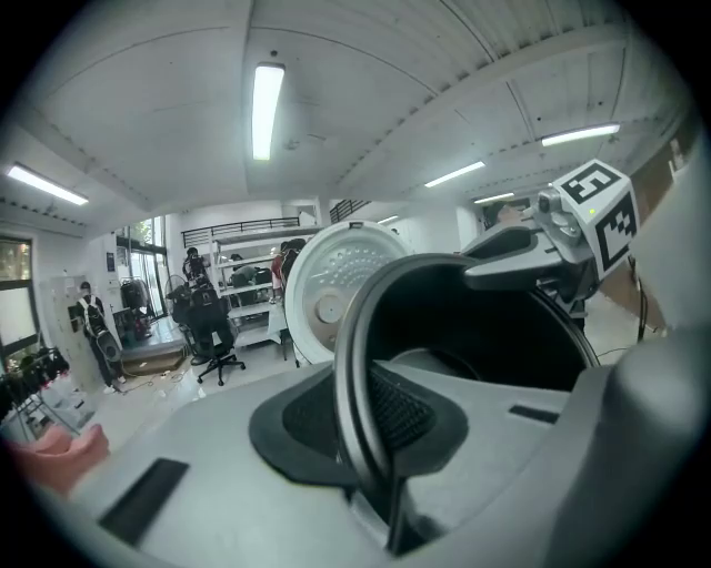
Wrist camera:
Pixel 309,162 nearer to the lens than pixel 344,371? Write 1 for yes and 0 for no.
0
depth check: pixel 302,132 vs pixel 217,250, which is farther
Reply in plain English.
The farther one is pixel 217,250.
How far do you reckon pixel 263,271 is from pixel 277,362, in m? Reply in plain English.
1.44 meters
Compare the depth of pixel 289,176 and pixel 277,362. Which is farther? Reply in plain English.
Pixel 289,176, by depth.
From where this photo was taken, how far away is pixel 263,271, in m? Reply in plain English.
2.56 meters from the camera.
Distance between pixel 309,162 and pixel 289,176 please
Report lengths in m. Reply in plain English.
Looks like 0.56 meters.
